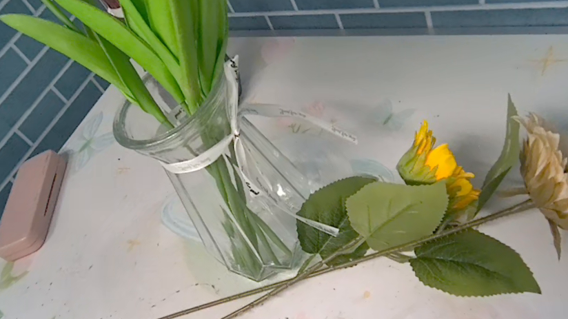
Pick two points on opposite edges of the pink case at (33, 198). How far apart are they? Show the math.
Actual size ≈ 16.0 cm
Opposite edges: (12, 260), (50, 150)
Size in the image = √((50 - 12)² + (260 - 150)²) = 116 px
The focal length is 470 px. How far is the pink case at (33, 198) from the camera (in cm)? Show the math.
Distance = focal length × actual size / size in the image = 470 × 16.0 / 116 = 64.8 cm
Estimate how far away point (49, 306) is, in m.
0.56
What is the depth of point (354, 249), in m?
0.41
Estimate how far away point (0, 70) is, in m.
0.71
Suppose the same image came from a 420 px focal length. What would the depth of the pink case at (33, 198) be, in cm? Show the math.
Distance = focal length × actual size / size in the image = 420 × 16.0 / 116 = 57.9 cm
